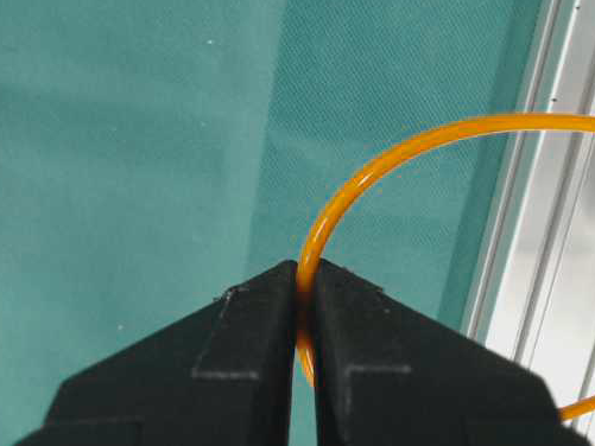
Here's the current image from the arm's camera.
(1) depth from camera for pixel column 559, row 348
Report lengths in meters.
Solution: about 0.294 m
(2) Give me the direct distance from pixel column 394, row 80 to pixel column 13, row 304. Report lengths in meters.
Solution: about 0.175 m
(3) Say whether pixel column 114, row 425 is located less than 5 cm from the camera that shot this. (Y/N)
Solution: N
